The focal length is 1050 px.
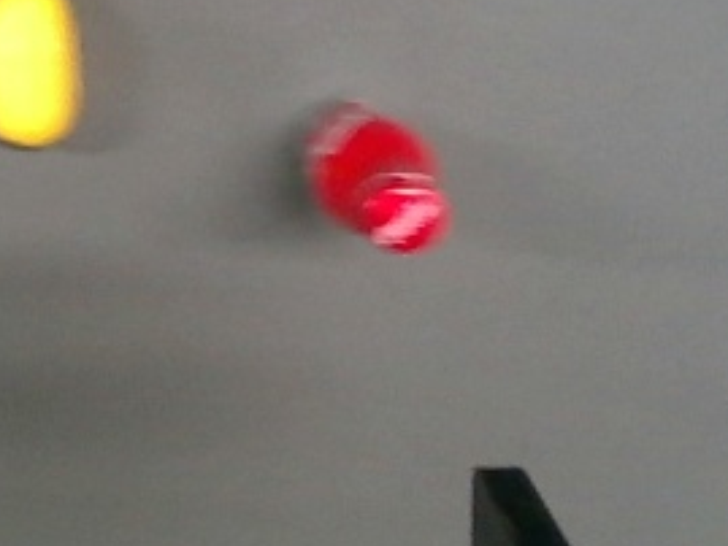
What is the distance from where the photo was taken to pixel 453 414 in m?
0.615

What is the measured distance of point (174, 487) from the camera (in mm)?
602

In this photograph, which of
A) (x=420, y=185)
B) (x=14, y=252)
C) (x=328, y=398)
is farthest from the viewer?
(x=328, y=398)

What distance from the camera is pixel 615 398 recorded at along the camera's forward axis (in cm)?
62.8

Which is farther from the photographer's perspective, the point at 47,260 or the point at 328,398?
the point at 328,398

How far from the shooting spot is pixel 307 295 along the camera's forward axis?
583 millimetres

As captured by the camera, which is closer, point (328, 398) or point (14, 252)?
point (14, 252)

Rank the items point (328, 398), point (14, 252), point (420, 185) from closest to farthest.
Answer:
point (420, 185), point (14, 252), point (328, 398)

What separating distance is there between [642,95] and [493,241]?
4.42 inches

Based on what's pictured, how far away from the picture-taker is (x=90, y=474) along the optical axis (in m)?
0.592

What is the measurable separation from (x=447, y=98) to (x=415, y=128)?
23 millimetres

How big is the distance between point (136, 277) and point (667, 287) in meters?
0.294

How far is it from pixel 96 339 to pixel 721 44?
0.375 metres

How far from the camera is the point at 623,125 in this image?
58.4cm

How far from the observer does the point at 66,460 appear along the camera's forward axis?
58.8 cm

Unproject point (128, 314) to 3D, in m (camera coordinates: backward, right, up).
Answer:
(-0.570, -0.129, -0.023)

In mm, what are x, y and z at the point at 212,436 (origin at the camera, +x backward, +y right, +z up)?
(-597, -86, -91)

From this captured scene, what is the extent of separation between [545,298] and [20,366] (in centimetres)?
29.3

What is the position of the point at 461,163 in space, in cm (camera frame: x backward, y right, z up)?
(-57.6, 5.2, 6.0)

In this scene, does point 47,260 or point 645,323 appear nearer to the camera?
point 47,260

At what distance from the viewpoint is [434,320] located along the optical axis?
1.961 feet

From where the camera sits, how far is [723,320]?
624 mm

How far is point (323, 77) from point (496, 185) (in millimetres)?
112
